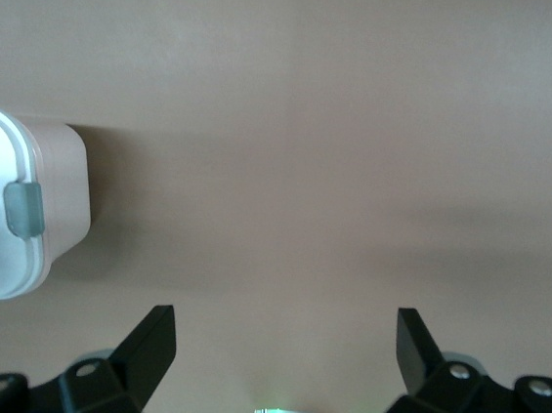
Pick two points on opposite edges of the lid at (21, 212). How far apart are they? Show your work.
True size ≈ 19.0 cm
Edge pixels: (21, 125), (21, 293)
Apparent size = 293 − 125 = 168 px
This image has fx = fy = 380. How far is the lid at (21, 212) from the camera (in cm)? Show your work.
Depth = focal length × true size ÷ apparent size = 380 × 19.0 ÷ 168 = 43.0 cm
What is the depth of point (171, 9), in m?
0.544
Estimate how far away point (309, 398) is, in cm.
66.1
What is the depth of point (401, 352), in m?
0.141
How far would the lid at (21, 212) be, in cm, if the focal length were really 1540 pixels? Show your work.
Depth = focal length × true size ÷ apparent size = 1540 × 19.0 ÷ 168 = 174.2 cm
